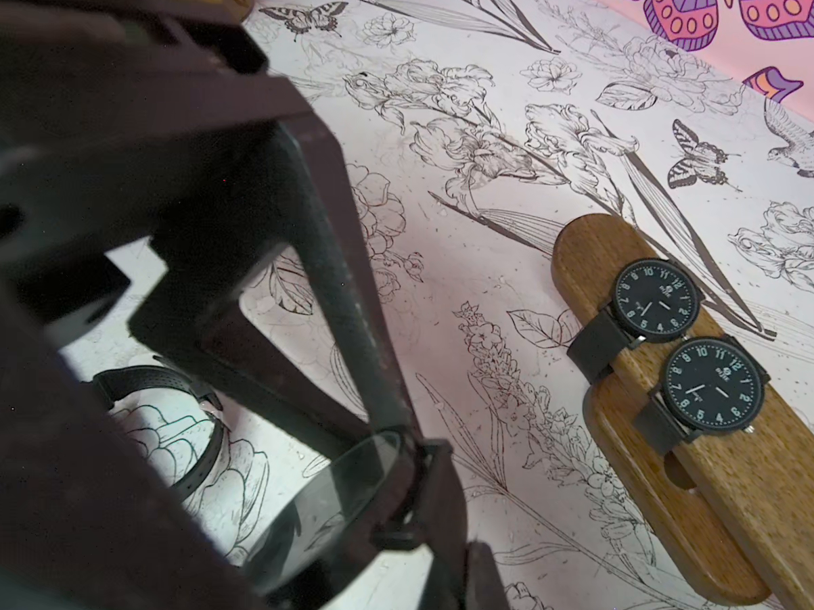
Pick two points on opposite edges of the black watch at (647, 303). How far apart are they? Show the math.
Actual span ~ 6.6 cm
Opposite edges: (569, 345), (692, 280)
Apparent span = sqrt((692 - 569)**2 + (345 - 280)**2) = 139 px
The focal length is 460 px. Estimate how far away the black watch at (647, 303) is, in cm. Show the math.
Depth = focal length * actual span / apparent span = 460 * 6.6 / 139 = 21.8 cm
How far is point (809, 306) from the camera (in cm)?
34.7
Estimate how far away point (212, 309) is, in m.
0.106
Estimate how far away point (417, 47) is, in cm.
46.9
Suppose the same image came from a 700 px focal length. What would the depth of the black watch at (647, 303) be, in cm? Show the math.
Depth = focal length * actual span / apparent span = 700 * 6.6 / 139 = 33.2 cm
